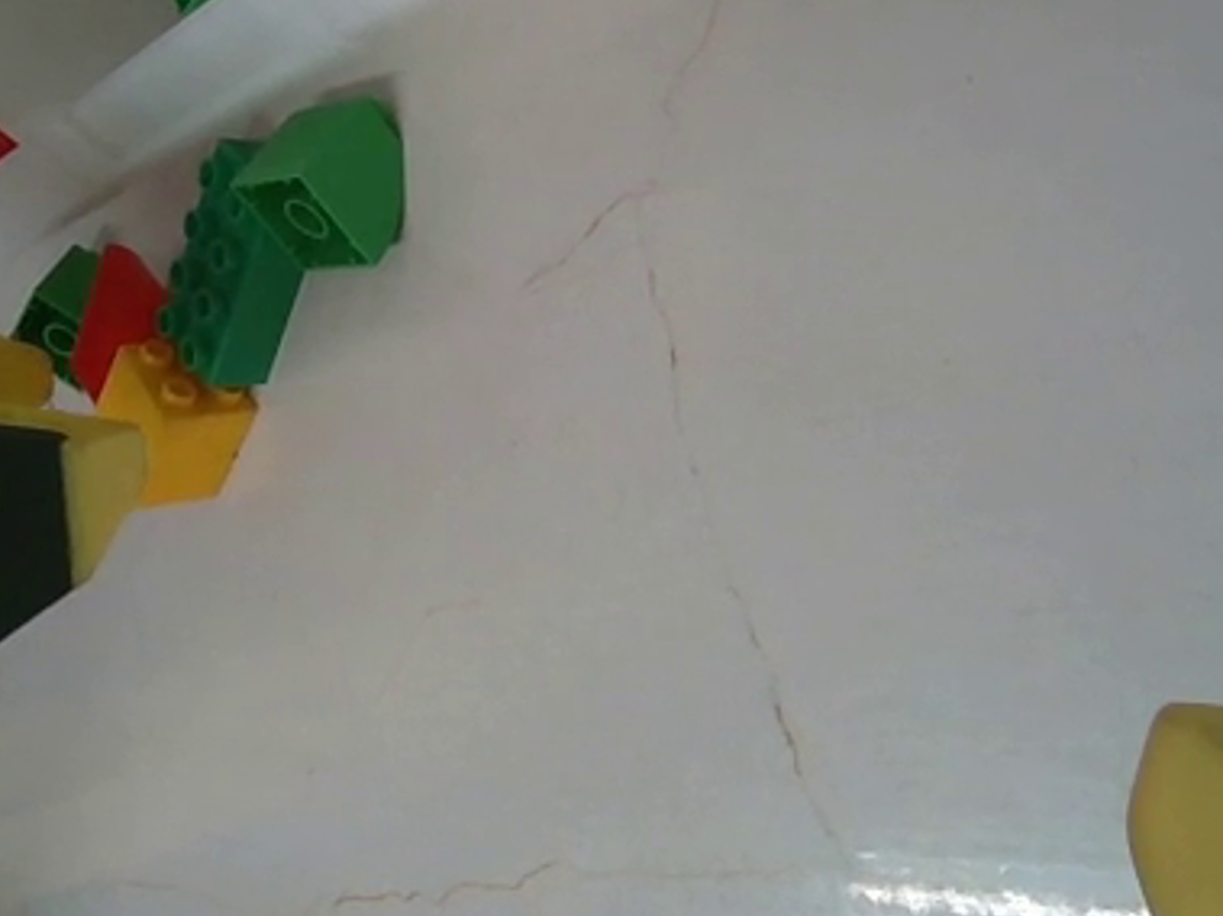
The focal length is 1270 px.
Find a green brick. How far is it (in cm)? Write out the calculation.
Location: (321, 185)
Edges: (283, 125), (395, 237)
Size in the image = sqrt((395 - 283)^2 + (237 - 125)^2) = 158 px
Actual size ≈ 4.0 cm
Distance from the camera = focal length * actual size / size in the image = 1270 * 4.0 / 158 = 32.2 cm
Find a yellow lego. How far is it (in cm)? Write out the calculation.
Location: (192, 420)
Edges: (100, 397), (233, 463)
Size in the image = sqrt((233 - 100)^2 + (463 - 397)^2) = 148 px
Actual size ≈ 4.3 cm
Distance from the camera = focal length * actual size / size in the image = 1270 * 4.3 / 148 = 36.9 cm
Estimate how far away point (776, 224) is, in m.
0.239
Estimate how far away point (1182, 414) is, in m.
0.188
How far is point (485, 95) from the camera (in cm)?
29.6
